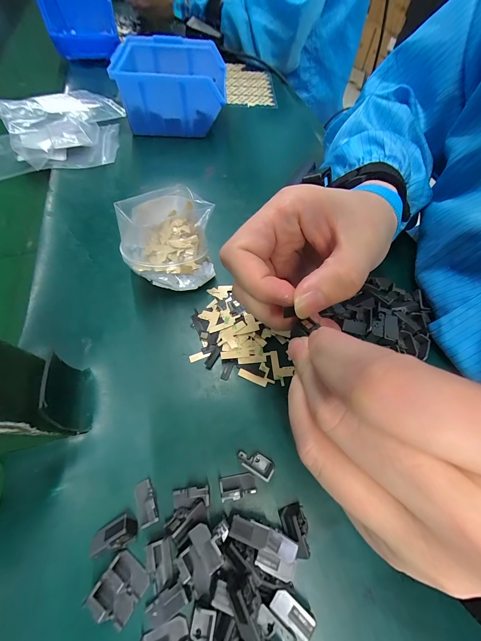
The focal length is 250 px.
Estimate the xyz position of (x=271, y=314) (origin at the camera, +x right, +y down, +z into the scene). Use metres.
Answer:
(0.016, -0.003, 0.133)

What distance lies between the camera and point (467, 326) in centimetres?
17.6

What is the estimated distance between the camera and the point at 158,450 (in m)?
0.160

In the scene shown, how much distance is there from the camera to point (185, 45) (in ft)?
1.121

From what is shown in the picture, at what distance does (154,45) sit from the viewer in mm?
332

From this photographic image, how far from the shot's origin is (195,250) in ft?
0.667

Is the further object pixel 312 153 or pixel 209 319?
pixel 312 153

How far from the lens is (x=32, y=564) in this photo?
0.127 metres

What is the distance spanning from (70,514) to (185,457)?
2.57 inches

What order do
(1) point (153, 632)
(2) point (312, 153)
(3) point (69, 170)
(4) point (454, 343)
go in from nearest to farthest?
1. (1) point (153, 632)
2. (4) point (454, 343)
3. (3) point (69, 170)
4. (2) point (312, 153)

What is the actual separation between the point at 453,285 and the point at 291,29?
51.8 centimetres

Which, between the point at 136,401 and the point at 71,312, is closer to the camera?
the point at 136,401

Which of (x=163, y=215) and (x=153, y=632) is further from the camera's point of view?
(x=163, y=215)

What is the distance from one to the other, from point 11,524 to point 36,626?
0.047 metres

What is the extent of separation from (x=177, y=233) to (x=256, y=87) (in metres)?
0.393

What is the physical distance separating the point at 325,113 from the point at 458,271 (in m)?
0.681

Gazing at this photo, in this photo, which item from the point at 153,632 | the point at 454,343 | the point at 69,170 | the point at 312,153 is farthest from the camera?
the point at 312,153

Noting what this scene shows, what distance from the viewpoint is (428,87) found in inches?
8.31

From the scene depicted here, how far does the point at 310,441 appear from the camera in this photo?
0.286 feet

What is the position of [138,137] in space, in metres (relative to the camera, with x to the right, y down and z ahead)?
(-0.137, -0.244, 0.333)

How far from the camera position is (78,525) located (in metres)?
0.136

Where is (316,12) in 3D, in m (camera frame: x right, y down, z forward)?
(0.137, -0.557, 0.450)
